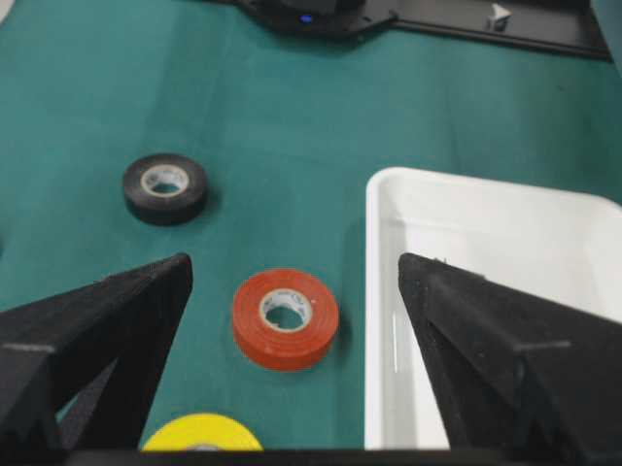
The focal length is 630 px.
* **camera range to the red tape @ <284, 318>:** 442 mm
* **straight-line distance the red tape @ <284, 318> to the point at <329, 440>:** 92 mm
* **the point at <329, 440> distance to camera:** 388 mm
